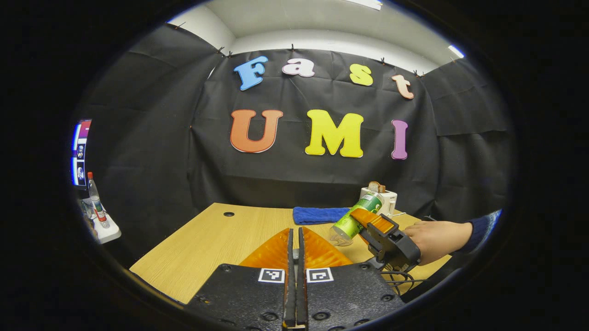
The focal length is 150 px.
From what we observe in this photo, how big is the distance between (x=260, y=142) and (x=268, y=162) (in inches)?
5.28

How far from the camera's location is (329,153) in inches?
30.80

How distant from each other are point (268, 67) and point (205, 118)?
59.7 cm

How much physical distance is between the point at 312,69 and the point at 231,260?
4.033ft

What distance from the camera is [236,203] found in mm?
782

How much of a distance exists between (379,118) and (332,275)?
995mm

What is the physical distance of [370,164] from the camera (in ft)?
2.523

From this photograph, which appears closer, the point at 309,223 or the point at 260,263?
the point at 260,263

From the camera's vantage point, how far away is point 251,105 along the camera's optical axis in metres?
0.800

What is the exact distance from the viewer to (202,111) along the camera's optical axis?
29.12 inches

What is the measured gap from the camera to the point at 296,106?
0.797 meters

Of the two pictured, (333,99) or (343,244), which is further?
(333,99)

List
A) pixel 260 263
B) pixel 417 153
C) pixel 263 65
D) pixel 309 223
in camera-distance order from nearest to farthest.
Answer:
pixel 260 263 < pixel 309 223 < pixel 417 153 < pixel 263 65

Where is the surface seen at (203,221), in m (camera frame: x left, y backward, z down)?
(0.379, -0.496, 0.251)

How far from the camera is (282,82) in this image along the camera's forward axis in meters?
0.804

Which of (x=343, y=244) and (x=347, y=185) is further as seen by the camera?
(x=347, y=185)

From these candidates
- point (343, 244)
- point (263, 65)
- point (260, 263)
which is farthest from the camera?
point (263, 65)

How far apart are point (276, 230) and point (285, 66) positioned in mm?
1131

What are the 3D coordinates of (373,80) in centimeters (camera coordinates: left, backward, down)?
(-59.3, -78.7, -75.7)

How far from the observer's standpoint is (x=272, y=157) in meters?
0.775

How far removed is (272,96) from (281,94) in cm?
5.9

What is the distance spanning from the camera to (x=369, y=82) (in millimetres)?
793

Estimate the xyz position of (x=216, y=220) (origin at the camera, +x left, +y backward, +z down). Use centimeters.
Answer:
(33.1, -52.9, 25.0)
